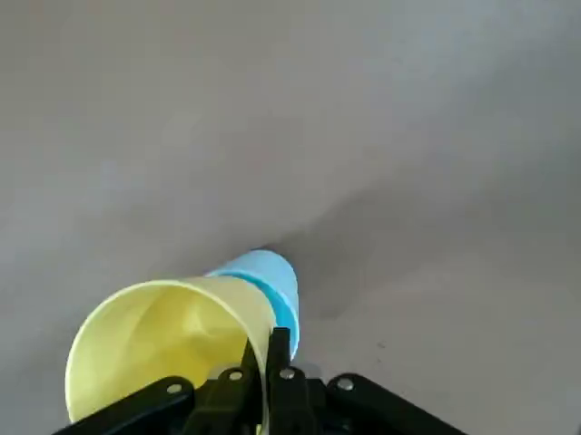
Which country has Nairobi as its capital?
Nairobi is the capital of Kenya.
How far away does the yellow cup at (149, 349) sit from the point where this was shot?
Around 6.8in.
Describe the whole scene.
A pale yellow cup and a light blue cup sit close together near the bottom of the view, with black gripper fingers at the yellow one. The rest is a plain, greyish surface with soft shadows stretching to the upper right.
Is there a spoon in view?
No, there is no spoon in view.
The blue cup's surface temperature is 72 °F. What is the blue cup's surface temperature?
The blue cup's surface temperature is 72 °F.
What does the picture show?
A black gripper is at a pale yellow cup, with a light blue cup just behind it on a plain grey surface.
